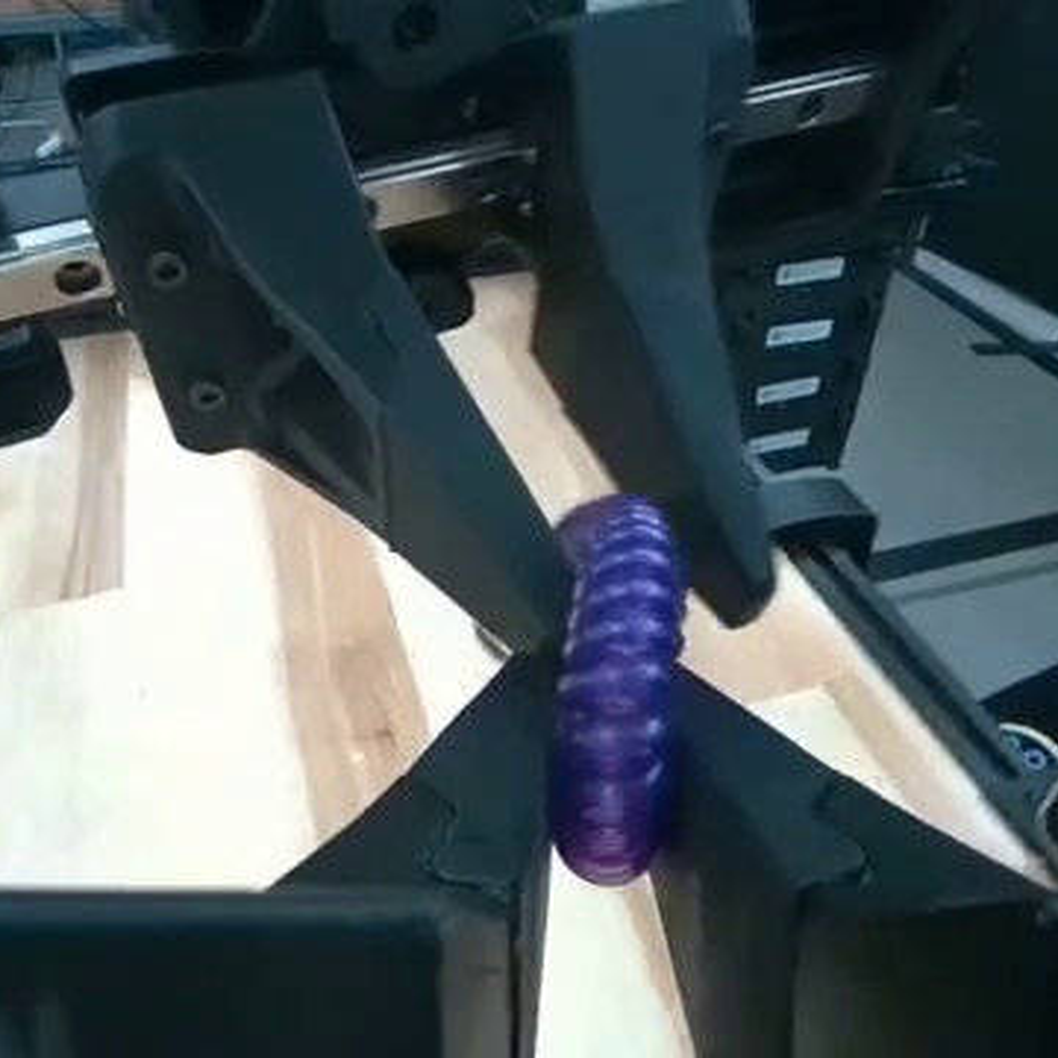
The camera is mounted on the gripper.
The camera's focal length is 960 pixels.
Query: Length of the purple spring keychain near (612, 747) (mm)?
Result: 39 mm.
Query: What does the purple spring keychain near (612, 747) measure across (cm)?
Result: About 1.0 cm, judging by the image.
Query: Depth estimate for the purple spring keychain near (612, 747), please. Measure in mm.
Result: Close to 83 mm.
